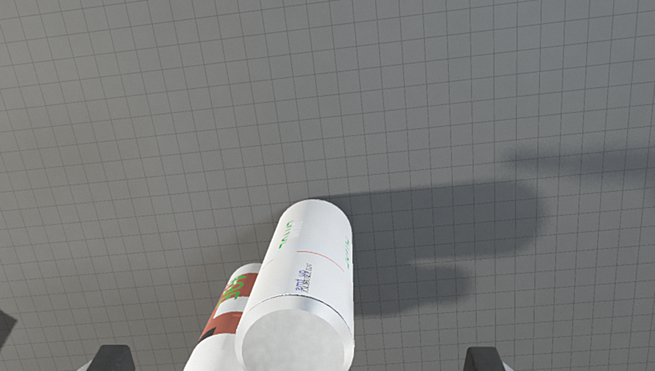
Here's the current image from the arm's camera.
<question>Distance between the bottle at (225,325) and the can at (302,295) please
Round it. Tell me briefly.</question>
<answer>Somewhere around 9 cm.</answer>
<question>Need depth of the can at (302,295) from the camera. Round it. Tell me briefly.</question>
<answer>About 19 cm.</answer>
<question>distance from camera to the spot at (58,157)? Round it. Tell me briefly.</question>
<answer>Somewhere near 31 cm.</answer>
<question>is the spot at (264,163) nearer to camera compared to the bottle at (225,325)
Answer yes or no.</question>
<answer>no</answer>
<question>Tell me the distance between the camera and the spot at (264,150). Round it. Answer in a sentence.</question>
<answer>The spot at (264,150) sits about 31 cm away.</answer>
